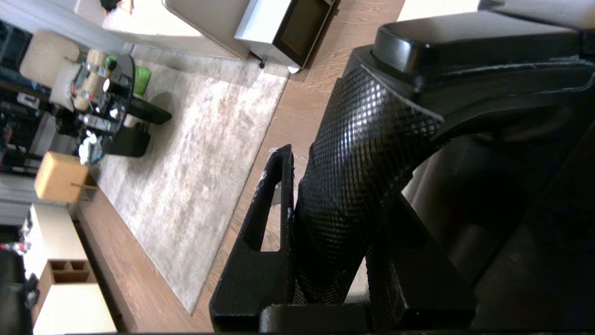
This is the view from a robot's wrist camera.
Kindly provide the distance between the surface at 99,192 and the surface at 22,172. Use feet. Digits only.
=> 4.4
Kindly provide the distance between the surface at 194,253 and the surface at 8,258. Use feet. Digits only.
=> 8.1
Kindly provide the distance between the surface at 227,85 and the surface at 188,117. Use feet. Digits only.
=> 1.6
How far back from the lens is the surface at 188,117, in feet? Digits only.
=> 8.0
Please report the distance between the lens and the surface at 8,258. Use feet. Digits only.
=> 9.8
From this vantage point, how far off is the surface at 227,85, in feet? Digits only.
=> 7.2
When you look at this photo, can you tell me which of the two, the surface at 194,253 or the surface at 99,192, is positioned farther away from the camera that took it?
=> surface at 99,192
Tell me the distance between the camera and the surface at 75,42. Use feet. Digits only.
=> 10.6
